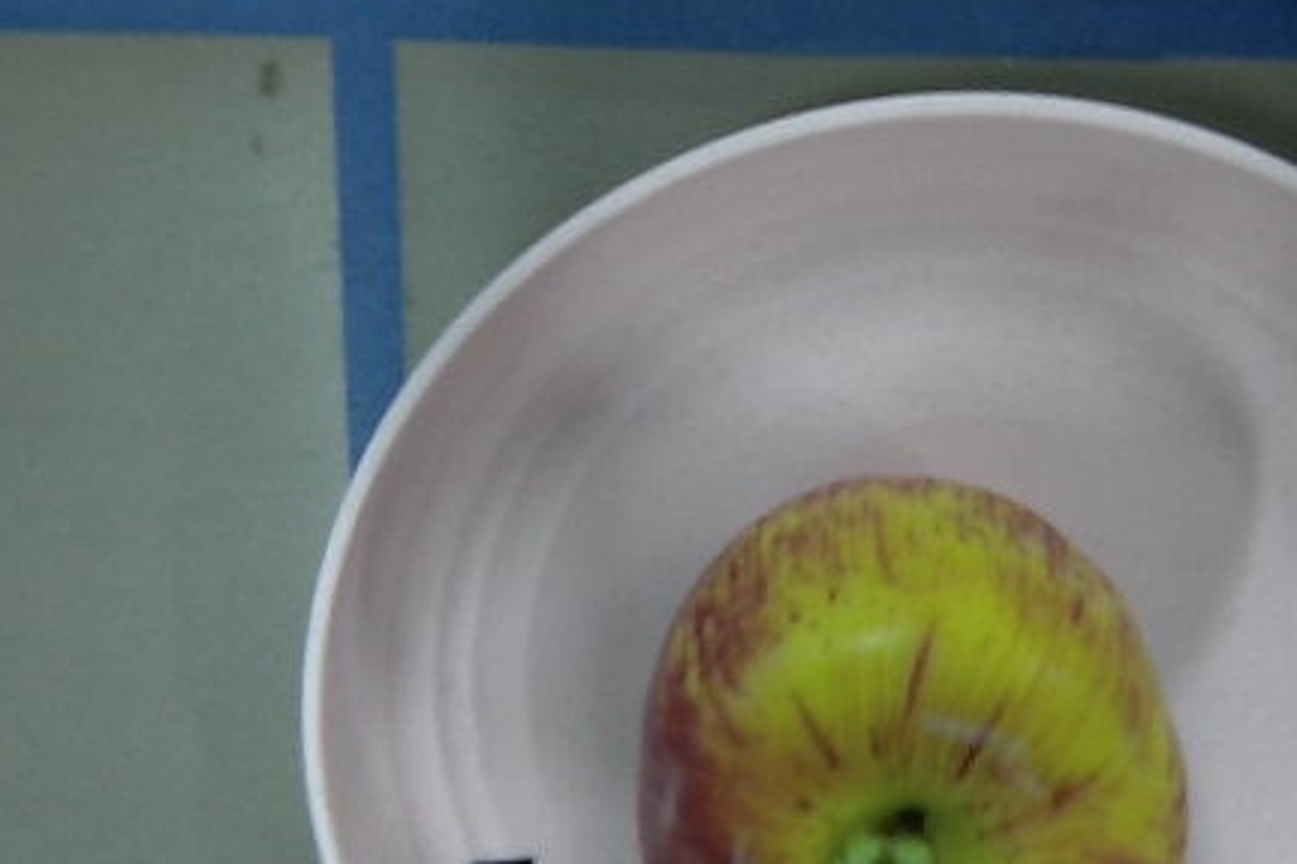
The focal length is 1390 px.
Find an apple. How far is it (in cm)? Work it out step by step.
Position in the image: (916, 787)
Edges: (639, 775), (1184, 775)
Size in pixels = 1184 − 639 = 545 px
Actual size ≈ 6.6 cm
Depth = focal length × actual size ÷ size in pixels = 1390 × 6.6 ÷ 545 = 16.8 cm
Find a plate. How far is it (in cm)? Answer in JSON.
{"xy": [1090, 308], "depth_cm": 21.1}
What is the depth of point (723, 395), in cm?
21.7
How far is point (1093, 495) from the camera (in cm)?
22.0
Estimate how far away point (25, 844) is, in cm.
24.9
